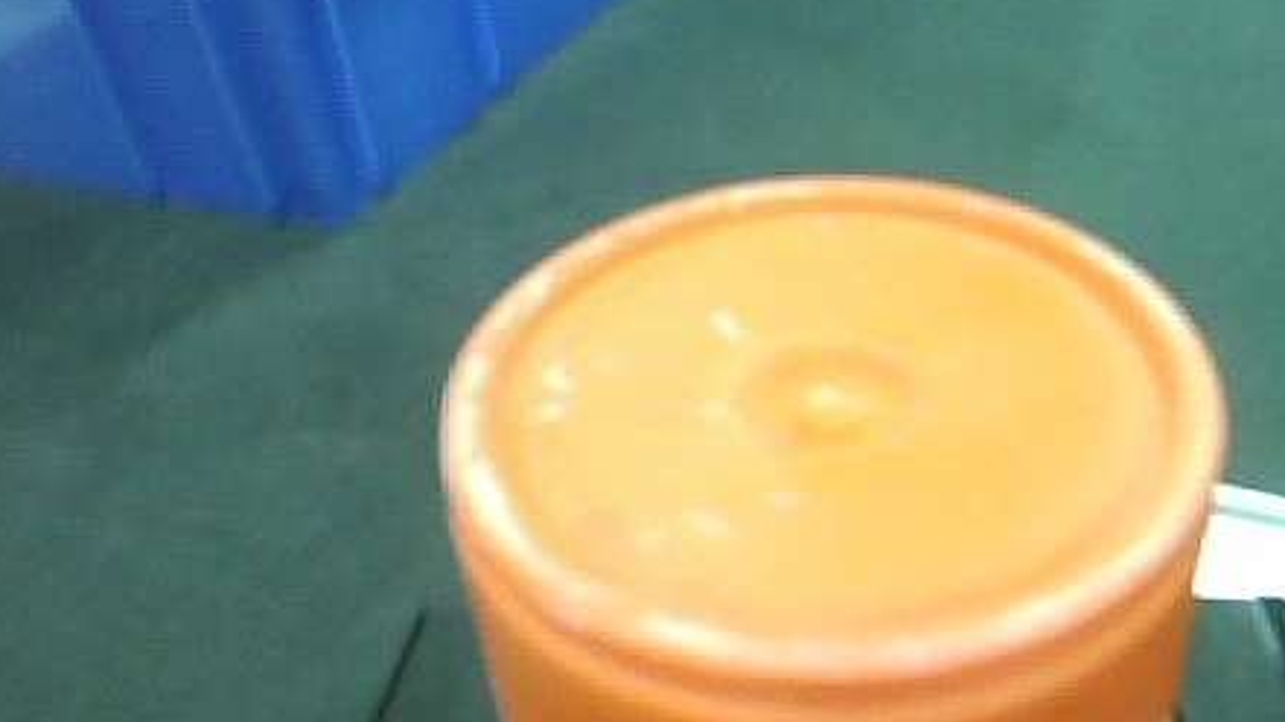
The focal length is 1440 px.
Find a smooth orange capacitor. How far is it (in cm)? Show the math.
Pixel: (831, 467)
Edges: (479, 614), (1187, 614)
Size in pixels = 1187 - 479 = 708 px
Real size: about 3.7 cm
Depth = focal length * real size / size in pixels = 1440 * 3.7 / 708 = 7.5 cm
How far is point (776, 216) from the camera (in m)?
0.093
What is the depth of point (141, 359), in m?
0.548
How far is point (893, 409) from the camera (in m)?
0.079
